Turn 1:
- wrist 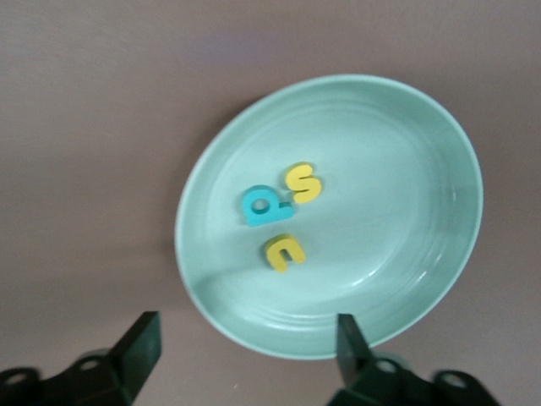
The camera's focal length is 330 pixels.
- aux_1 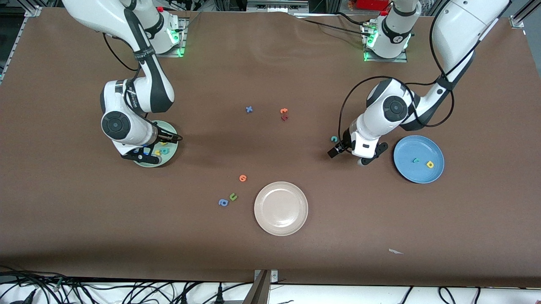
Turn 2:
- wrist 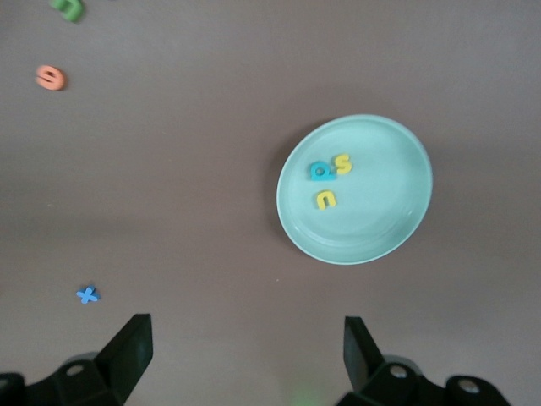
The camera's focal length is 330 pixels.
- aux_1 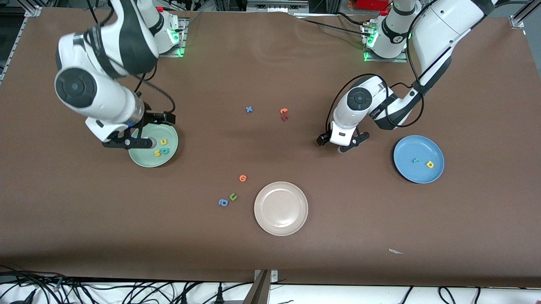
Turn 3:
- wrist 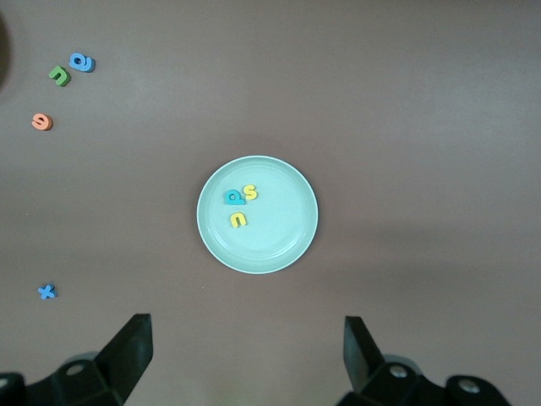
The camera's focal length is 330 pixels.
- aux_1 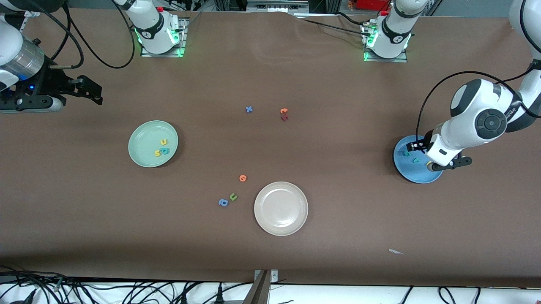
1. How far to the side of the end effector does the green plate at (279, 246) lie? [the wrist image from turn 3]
2.6cm to the right
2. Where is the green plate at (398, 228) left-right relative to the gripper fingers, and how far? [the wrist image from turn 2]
18.5cm to the right
